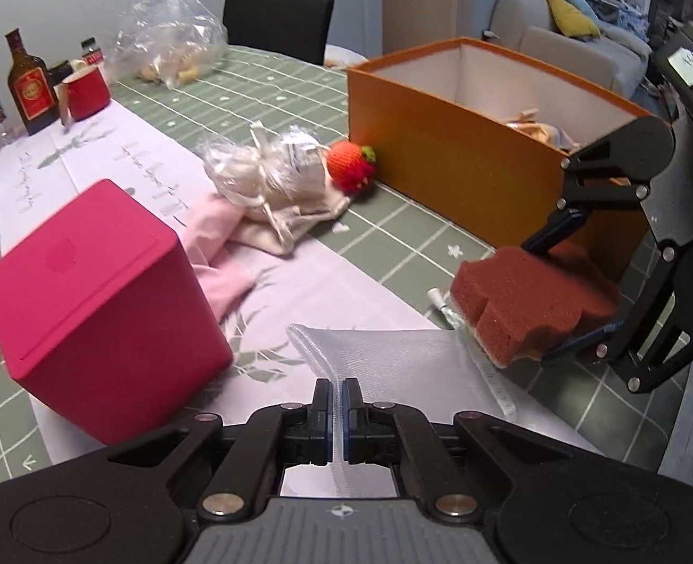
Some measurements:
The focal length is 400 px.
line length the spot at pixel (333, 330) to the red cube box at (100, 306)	166 mm
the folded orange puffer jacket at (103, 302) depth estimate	Not in view
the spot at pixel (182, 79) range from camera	650 mm
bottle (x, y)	(29, 85)
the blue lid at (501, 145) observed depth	No blue lid in view
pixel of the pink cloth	(217, 252)
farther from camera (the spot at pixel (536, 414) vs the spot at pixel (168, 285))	The spot at pixel (536, 414)
